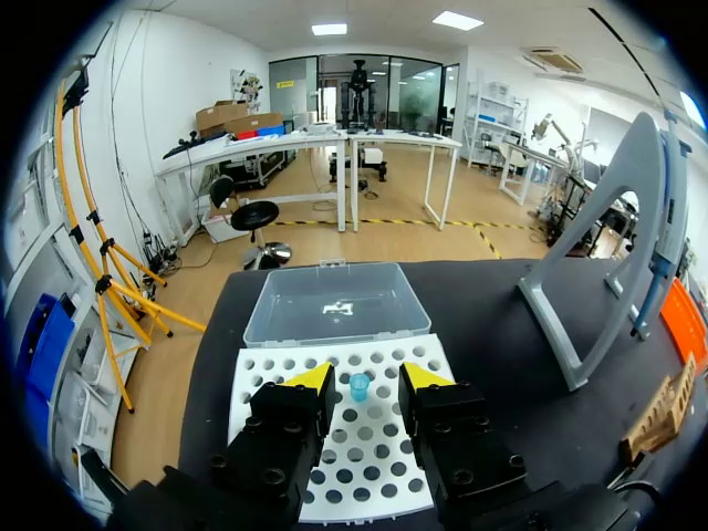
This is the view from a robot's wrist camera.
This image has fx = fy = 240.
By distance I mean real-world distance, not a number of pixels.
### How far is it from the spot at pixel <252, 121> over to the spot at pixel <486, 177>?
3.48m.

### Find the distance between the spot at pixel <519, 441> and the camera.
0.13m.

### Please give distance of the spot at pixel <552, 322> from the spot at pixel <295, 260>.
1.51m.

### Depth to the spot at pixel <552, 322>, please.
0.21m.

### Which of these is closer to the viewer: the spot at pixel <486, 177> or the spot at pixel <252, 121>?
The spot at pixel <252, 121>.

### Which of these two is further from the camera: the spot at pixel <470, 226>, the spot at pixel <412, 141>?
The spot at pixel <470, 226>.

